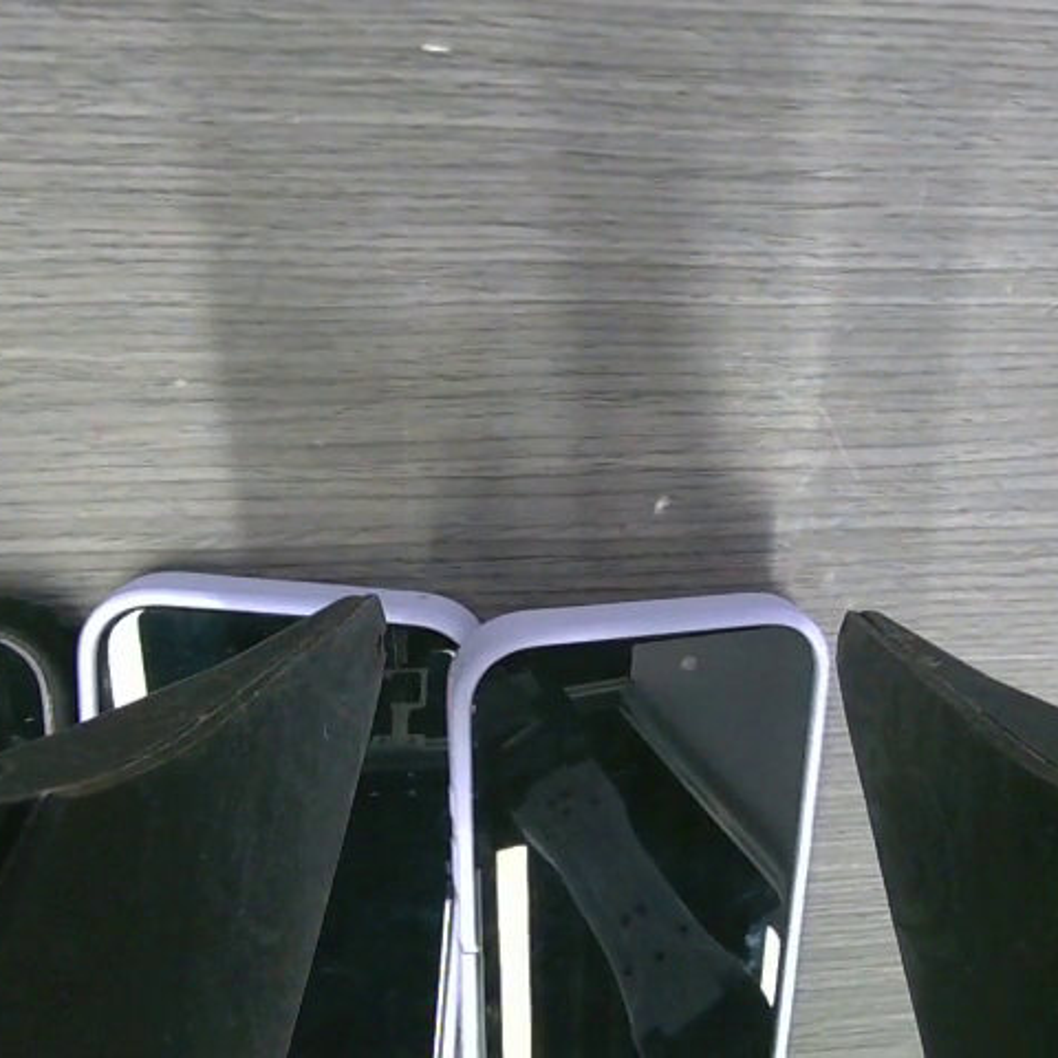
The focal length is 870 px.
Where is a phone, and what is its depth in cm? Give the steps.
Location: (635, 739)
Edges: (455, 826), (810, 826)
Size in pixels = 810 − 455 = 355 px
Actual size ≈ 7.4 cm
Depth = focal length × actual size ÷ size in pixels = 870 × 7.4 ÷ 355 = 18.1 cm
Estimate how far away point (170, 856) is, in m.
0.083
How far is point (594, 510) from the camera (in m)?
0.171
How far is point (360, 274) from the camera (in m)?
0.154
